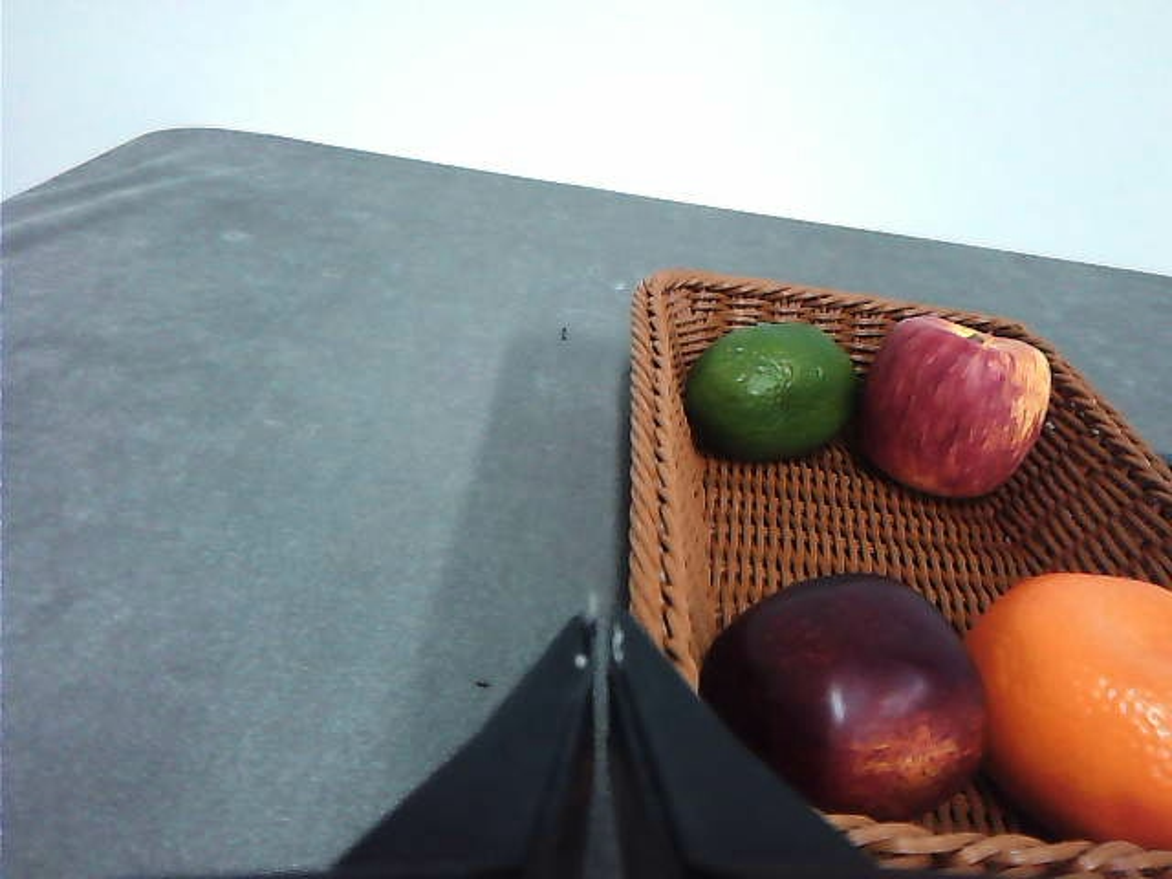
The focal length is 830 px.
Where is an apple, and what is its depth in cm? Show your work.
Pixel: (954, 394)
Edge pixels: (929, 491), (974, 330)
Size in the image = sqrt((974 - 929)^2 + (491 - 330)^2) = 167 px
Physical size: about 6.7 cm
Distance = focal length * physical size / size in the image = 830 * 6.7 / 167 = 33.3 cm
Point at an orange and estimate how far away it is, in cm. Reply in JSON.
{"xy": [1072, 649], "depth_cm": 21.5}
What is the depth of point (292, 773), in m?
0.225
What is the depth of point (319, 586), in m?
0.283
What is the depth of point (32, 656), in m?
0.243
